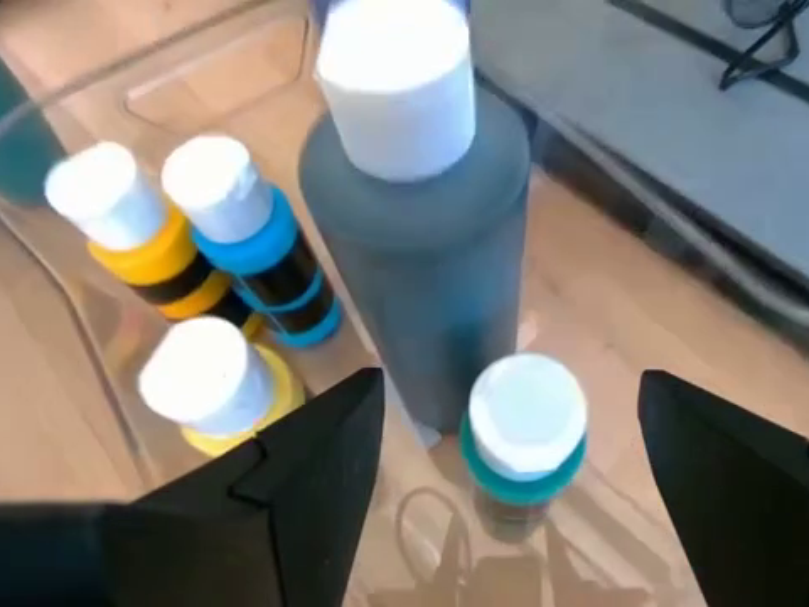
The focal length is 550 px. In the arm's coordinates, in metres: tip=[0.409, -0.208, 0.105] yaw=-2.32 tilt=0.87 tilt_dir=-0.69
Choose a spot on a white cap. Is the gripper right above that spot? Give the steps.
White cap: pixel (395, 59)
Spot straight below the gripper: (518, 420)
Error right in the image: about -0.019 m
Error up in the image: about 0.042 m
Image right, in the arm's axes = (cos(yaw), sin(yaw)) = (cos(-2.32), sin(-2.32)) = (-0.681, -0.732)
Image up, in the arm's axes = (-sin(yaw), cos(yaw)) = (0.732, -0.681)
Move = error right * image right + error up * image up = -0.019 * (-0.681, -0.732) + 0.042 * (0.732, -0.681) = (0.044, -0.015) m
New position = tip + move = (0.409, -0.208) + (0.044, -0.015) = (0.453, -0.223) m
Distance to move = sqrt(0.044^2 + (-0.015)^2) = 0.046 m
Lined up (within 0.02 m)? 0.046 >= 0.02, so no
